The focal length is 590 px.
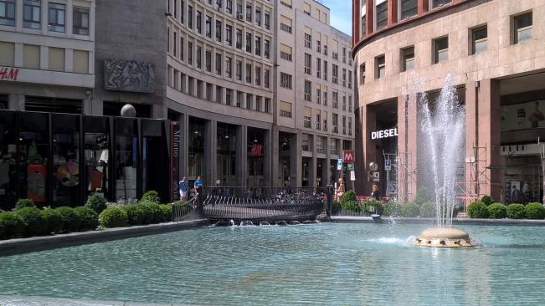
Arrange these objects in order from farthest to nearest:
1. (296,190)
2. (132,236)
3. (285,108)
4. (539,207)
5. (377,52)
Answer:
(285,108)
(377,52)
(296,190)
(539,207)
(132,236)

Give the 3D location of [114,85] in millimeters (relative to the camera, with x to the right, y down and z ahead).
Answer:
(-11254, -4809, 44120)

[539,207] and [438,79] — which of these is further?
[438,79]

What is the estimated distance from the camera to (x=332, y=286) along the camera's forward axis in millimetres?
9735

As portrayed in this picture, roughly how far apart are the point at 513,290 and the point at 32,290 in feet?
25.3

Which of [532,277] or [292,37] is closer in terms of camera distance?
[532,277]

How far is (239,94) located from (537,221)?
42.7m

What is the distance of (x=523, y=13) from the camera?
29738mm

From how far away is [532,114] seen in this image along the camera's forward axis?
36084mm

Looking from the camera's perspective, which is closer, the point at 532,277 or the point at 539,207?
the point at 532,277

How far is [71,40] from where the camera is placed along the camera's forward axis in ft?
143

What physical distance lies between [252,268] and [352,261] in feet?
7.92

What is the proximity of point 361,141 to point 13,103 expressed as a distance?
2406cm

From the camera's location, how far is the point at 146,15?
45.7m

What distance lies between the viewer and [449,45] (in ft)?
111

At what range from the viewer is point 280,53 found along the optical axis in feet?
229

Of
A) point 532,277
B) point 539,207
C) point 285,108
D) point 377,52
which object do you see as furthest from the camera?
point 285,108

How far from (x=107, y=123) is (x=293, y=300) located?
2445 centimetres

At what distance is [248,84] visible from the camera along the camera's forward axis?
210 feet

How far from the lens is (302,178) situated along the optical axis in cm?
7568

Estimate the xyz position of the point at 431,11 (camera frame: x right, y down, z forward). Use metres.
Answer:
(9.48, -8.47, 34.84)

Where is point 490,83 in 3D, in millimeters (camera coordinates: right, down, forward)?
(11761, -3799, 31172)

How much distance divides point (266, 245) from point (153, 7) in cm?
3322
